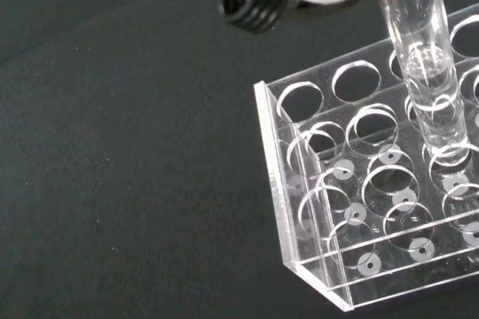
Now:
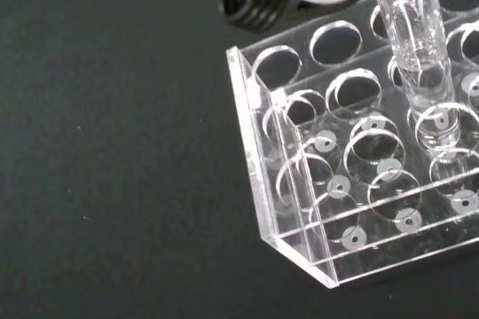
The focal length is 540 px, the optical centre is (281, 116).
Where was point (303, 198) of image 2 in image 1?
[322, 225]
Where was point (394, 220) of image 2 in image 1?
[408, 249]
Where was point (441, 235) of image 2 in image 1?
[453, 264]
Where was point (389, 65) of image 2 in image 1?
[406, 101]
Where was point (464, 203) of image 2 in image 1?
[475, 235]
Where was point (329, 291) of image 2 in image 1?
[344, 313]
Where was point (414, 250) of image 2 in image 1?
[427, 277]
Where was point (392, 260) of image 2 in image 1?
[406, 287]
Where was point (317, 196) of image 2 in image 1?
[335, 223]
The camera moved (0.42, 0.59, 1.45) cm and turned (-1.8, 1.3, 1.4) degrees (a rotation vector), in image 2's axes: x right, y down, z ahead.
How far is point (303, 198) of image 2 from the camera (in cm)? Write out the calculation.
Match in image 1: (322, 225)
Lens distortion: small
Corrected for the turn = (322, 225) rotated by (1.8, -1.3, -1.4) degrees = (312, 206)
Shift in x = 312 - 303 = 9 px, too small to triangulate
Estimated depth ≈ 21.5 cm
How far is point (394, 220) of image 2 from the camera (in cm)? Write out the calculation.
Match in image 1: (408, 249)
Lens distortion: small
Corrected for the turn = (408, 249) rotated by (1.8, -1.3, -1.4) degrees = (397, 228)
Shift in y = 228 - 220 = 8 px, too small to triangulate
Estimated depth ≈ 22.3 cm
